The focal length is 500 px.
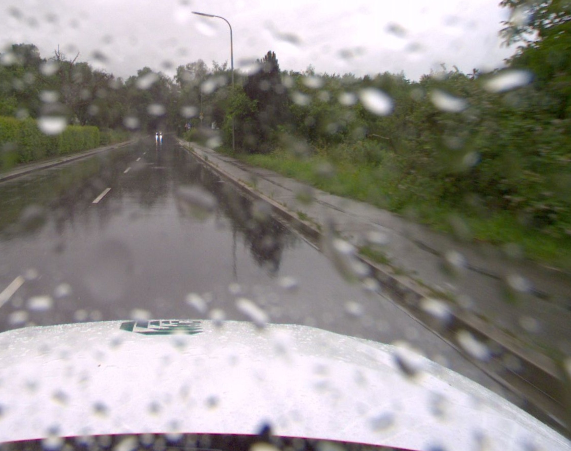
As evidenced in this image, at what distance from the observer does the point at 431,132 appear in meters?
11.2

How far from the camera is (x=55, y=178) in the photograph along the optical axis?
28.8m

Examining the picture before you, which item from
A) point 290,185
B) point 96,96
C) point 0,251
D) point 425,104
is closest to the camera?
point 0,251

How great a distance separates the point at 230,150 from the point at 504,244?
84.9ft

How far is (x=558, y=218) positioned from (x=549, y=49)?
3462 millimetres

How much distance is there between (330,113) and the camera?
25547mm

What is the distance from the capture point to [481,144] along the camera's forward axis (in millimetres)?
8596

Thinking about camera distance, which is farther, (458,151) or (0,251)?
(458,151)

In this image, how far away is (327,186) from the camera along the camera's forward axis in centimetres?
1357

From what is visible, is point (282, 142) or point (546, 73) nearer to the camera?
point (546, 73)

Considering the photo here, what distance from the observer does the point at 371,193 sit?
11.1 metres

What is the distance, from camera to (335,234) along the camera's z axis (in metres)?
7.25

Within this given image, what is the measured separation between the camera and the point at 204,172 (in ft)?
192

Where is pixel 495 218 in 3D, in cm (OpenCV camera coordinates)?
(264, -19, 771)

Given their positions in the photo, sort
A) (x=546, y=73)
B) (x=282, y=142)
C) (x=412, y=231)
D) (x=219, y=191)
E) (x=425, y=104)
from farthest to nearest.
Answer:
(x=219, y=191)
(x=282, y=142)
(x=425, y=104)
(x=546, y=73)
(x=412, y=231)

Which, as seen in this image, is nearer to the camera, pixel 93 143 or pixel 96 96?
pixel 93 143

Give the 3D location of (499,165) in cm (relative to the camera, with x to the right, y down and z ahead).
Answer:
(298, -97, 834)

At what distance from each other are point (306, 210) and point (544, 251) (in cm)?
365

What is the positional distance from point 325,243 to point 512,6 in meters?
6.85

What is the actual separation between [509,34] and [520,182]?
12.9 ft

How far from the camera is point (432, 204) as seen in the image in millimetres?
9337

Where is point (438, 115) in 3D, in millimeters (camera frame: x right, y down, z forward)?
(2812, -2181, 10522)

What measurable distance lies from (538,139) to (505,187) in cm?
81
